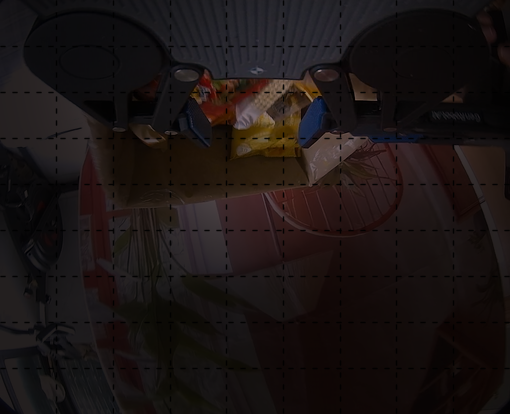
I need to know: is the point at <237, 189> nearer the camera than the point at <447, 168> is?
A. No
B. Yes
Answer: B. Yes
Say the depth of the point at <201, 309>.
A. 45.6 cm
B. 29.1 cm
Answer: A. 45.6 cm
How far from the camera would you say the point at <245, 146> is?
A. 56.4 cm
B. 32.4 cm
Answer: B. 32.4 cm
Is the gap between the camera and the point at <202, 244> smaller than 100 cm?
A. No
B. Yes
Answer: B. Yes
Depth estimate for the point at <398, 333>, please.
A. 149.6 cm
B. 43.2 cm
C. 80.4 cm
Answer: B. 43.2 cm
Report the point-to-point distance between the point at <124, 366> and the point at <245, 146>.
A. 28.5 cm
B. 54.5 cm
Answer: B. 54.5 cm
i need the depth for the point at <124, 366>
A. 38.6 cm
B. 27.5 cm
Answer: A. 38.6 cm
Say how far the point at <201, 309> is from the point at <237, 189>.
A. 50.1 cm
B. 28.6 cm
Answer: B. 28.6 cm
